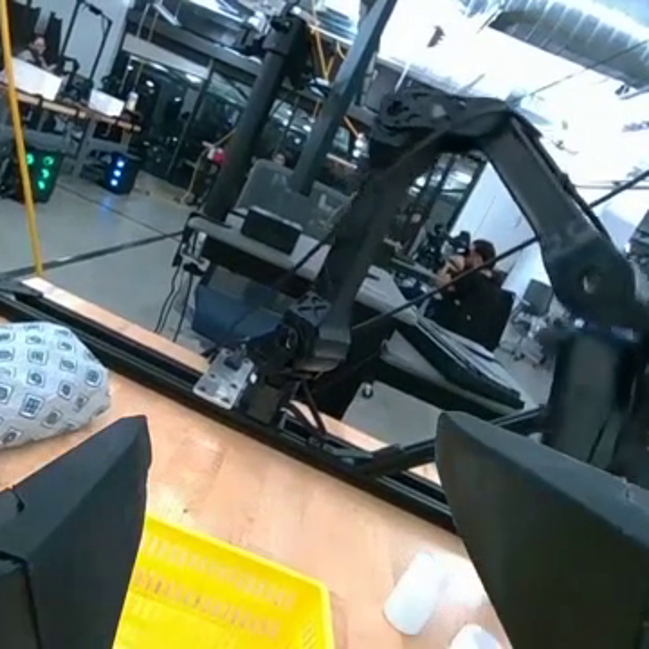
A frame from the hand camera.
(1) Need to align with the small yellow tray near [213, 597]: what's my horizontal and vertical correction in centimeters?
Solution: 2.9 left, 24.8 down
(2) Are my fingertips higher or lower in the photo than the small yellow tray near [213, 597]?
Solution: higher
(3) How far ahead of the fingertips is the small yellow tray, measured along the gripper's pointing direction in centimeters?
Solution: 21.0
